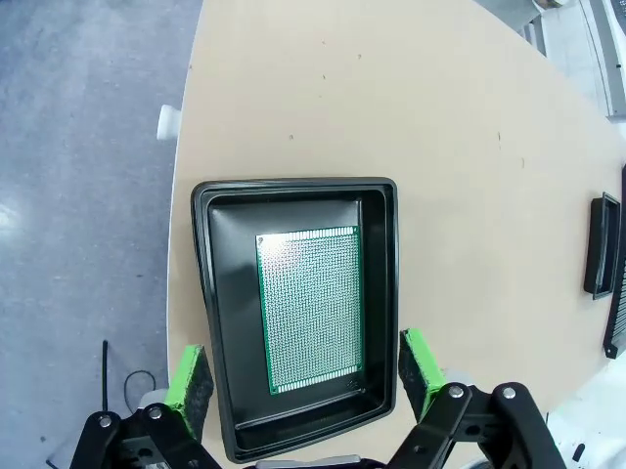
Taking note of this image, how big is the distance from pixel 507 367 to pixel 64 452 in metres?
1.407

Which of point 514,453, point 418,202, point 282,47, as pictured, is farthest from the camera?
point 418,202

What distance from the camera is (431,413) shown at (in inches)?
3.51

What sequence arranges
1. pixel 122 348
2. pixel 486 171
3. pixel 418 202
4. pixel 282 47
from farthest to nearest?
pixel 122 348, pixel 486 171, pixel 418 202, pixel 282 47

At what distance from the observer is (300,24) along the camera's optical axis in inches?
9.23

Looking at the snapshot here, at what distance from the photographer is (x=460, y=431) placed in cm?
9.3

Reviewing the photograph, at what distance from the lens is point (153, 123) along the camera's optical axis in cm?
98.1

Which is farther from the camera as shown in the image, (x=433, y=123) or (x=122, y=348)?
(x=122, y=348)

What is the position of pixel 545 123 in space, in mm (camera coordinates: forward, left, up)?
(394, -321, 158)

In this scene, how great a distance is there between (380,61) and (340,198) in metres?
0.126

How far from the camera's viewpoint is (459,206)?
0.318m

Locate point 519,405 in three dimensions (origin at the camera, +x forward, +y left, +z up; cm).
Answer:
(8.5, -6.2, -5.0)

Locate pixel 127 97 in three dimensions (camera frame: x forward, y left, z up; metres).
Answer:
(0.932, 0.568, 0.438)

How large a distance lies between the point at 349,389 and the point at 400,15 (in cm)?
33.6

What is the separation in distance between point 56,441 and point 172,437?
4.483 feet

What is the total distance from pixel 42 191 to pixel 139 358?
0.613 metres

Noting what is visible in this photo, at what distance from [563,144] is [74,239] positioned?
1.206m

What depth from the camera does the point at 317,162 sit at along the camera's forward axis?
249mm

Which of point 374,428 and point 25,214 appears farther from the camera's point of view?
point 25,214

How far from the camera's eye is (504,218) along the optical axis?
35.4cm

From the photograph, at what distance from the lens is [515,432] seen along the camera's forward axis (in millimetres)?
76

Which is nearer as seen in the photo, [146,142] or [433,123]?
[433,123]

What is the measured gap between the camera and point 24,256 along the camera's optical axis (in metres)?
0.834
